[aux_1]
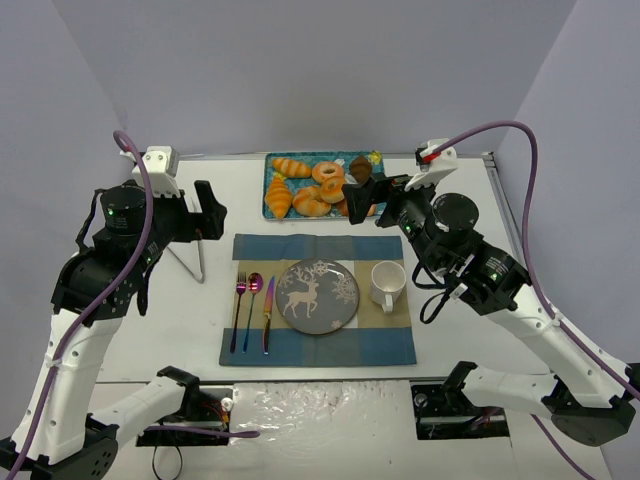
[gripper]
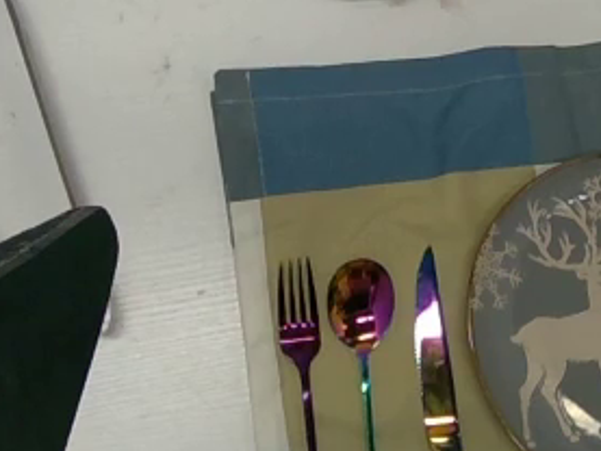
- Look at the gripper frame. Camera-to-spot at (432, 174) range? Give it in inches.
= 20.8
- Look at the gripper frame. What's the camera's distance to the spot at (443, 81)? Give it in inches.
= 21.4
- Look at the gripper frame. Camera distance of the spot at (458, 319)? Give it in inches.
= 19.9
